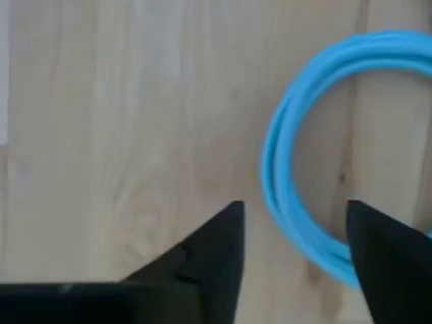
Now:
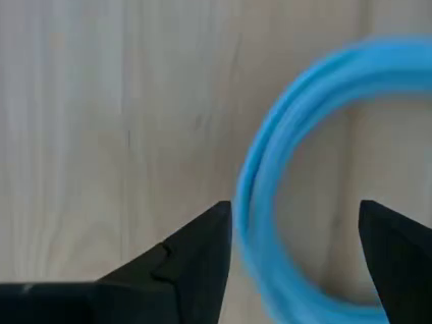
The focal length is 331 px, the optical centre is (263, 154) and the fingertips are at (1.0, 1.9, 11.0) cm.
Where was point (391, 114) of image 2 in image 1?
[384, 86]
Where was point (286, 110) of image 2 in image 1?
[301, 84]
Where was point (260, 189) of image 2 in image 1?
[280, 155]
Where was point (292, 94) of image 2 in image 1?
[306, 73]
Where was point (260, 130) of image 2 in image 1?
[281, 102]
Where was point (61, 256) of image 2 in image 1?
[125, 196]
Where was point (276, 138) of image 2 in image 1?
[291, 109]
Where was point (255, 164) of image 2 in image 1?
[276, 132]
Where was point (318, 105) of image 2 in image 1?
[325, 78]
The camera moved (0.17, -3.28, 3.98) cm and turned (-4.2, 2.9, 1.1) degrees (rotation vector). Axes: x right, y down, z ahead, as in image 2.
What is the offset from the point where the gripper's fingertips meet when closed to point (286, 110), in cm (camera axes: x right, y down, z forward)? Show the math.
Same point in image 1: (301, 84)
Lens distortion: small
Without the rotation = (301, 84) rotated by (4.2, -2.9, -1.1) degrees = (283, 58)
Parallax in y = 58 − 110 = -52 px
Pixels from centre = 58 − 154 = -96 px
Depth = (focal length × move down − pixels from centre × move ahead) / parallax = (331 × (-3.28) − (-96) × 3.98) / (-52) = (-1085.68 − (-382.08)) / (-52) = -703.6 / (-52) = 13.5 cm
Right of the camera = (x − centre x) × depth / focal length = (286 − 263) × 13.5 / 331 = 0.9 cm
Down from the camera = (y − centre y) × depth / focal length = (110 − 154) × 13.5 / 331 = -1.8 cm
From the fingertips = (right, down, depth) − fingertips = (0.9, -1.8, 13.5) − (1.0, 1.9, 11.0) = (-0.1, -3.7, 2.5) cm
Between the fingers? no
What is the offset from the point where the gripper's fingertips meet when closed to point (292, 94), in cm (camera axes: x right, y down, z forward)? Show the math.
Same point in image 1: (306, 73)
Lens distortion: small
Without the rotation = (306, 73) rotated by (4.2, -2.9, -1.1) degrees = (288, 47)
Parallax in y = 47 − 94 = -47 px
Pixels from centre = 47 − 154 = -107 px
Depth = (focal length × move down − pixels from centre × move ahead) / parallax = (331 × (-3.28) − (-107) × 3.98) / (-47) = (-1085.68 − (-425.86)) / (-47) = -659.82 / (-47) = 14.0 cm
Right of the camera = (x − centre x) × depth / focal length = (292 − 263) × 14.0 / 331 = 1.2 cm
Down from the camera = (y − centre y) × depth / focal length = (94 − 154) × 14.0 / 331 = -2.5 cm
From the fingertips = (right, down, depth) − fingertips = (1.2, -2.5, 14.0) − (1.0, 1.9, 11.0) = (0.2, -4.4, 3.0) cm
Between the fingers? no
